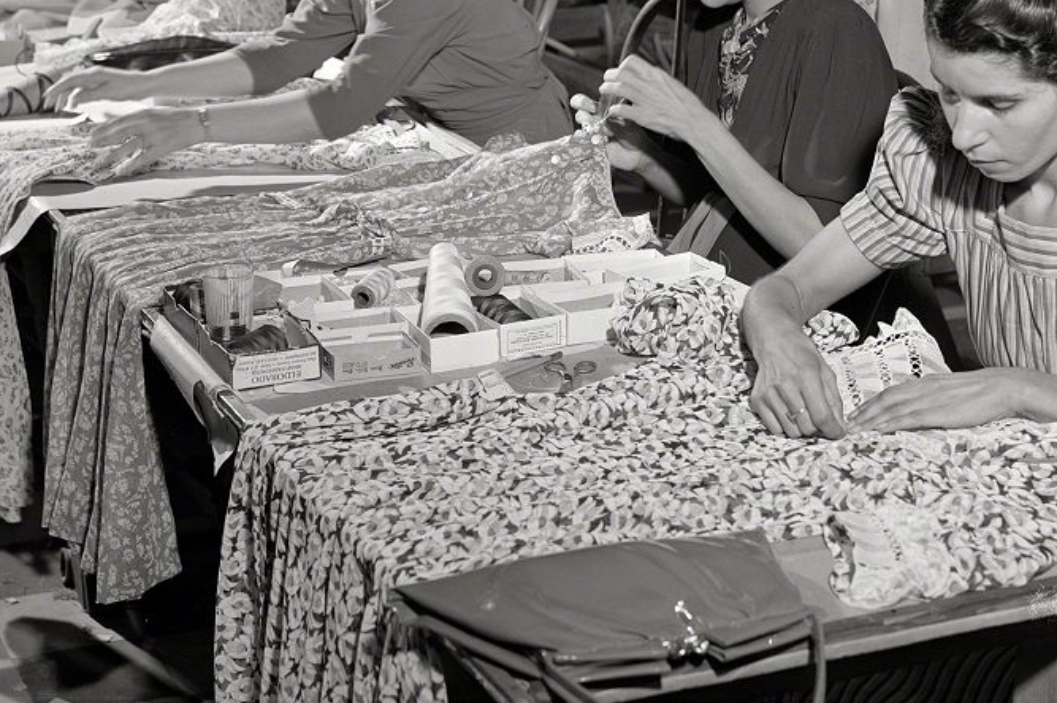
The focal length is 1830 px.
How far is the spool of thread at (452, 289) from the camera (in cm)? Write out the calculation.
Edges: (443, 242), (450, 333)
Real size ≈ 12.0 cm
Size in the image = √((450 − 443)² + (333 − 242)²) = 91 px
Distance from the camera = focal length × real size / size in the image = 1830 × 12.0 / 91 = 241.3 cm
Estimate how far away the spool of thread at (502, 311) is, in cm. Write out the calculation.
Edges: (473, 299), (530, 318)
Real size ≈ 7.9 cm
Size in the image = √((530 − 473)² + (318 − 299)²) = 60 px
Distance from the camera = focal length × real size / size in the image = 1830 × 7.9 / 60 = 240.9 cm
